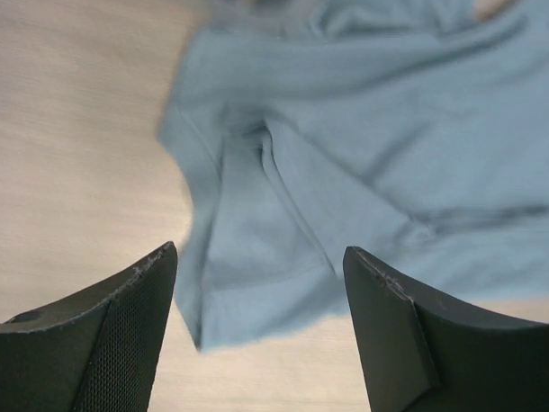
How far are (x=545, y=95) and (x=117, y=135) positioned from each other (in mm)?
423

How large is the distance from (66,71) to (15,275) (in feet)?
0.571

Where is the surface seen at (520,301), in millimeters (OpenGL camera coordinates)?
(295, -115, -421)

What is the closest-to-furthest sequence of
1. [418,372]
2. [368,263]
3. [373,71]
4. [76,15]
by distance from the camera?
[418,372] < [368,263] < [76,15] < [373,71]

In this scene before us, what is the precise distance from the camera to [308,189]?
13.08 inches

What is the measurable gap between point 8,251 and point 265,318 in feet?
0.767

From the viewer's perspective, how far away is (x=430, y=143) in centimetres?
34.9

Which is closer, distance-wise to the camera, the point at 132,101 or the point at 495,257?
the point at 132,101

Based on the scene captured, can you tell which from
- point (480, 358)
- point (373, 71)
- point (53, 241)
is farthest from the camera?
point (373, 71)

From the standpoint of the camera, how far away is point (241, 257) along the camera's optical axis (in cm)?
33.3

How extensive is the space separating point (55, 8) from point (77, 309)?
27.5 cm

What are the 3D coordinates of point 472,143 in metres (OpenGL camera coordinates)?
(0.202, 0.064, -0.360)

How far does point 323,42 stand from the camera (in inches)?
12.05

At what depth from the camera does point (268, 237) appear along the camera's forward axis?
1.095ft

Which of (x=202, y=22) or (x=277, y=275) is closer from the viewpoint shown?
(x=202, y=22)

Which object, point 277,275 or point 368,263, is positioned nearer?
point 368,263

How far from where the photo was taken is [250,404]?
369mm

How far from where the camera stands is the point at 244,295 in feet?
1.119

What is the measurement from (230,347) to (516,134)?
367 millimetres

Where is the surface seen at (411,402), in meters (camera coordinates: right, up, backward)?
(0.032, -0.046, -0.082)

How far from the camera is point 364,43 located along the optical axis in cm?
31.4

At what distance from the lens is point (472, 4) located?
0.329 metres

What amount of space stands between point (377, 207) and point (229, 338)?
196 mm
